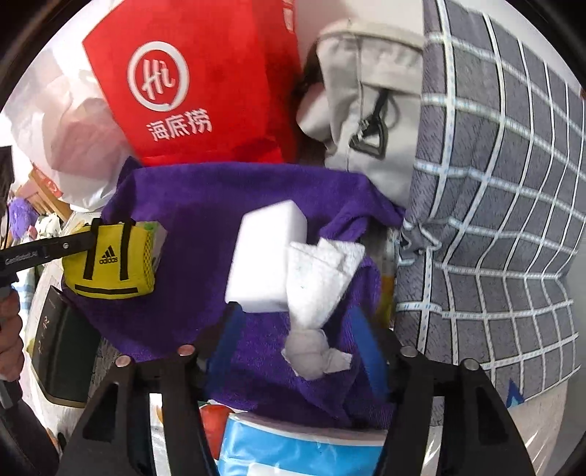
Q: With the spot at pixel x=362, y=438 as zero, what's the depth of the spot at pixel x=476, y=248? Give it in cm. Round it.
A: 7 centimetres.
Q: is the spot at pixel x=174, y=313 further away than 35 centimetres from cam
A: No.
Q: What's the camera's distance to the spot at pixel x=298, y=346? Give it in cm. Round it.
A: 12 centimetres.
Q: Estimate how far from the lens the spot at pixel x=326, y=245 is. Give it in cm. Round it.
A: 14 centimetres.
